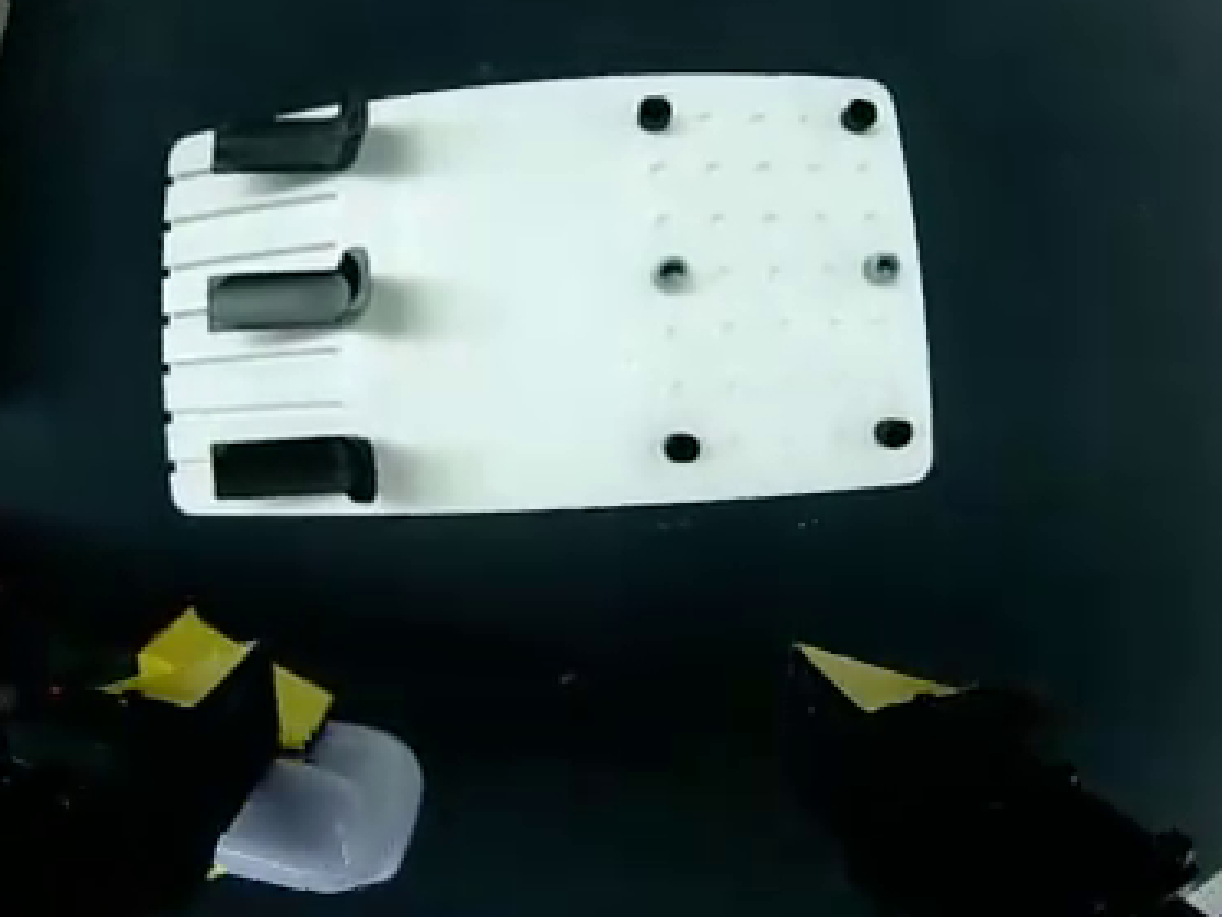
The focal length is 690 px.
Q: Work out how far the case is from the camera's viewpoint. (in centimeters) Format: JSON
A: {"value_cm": 10.4}
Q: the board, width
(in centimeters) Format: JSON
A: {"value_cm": 15.9}
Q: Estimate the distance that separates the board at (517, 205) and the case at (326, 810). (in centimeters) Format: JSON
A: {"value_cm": 20.2}
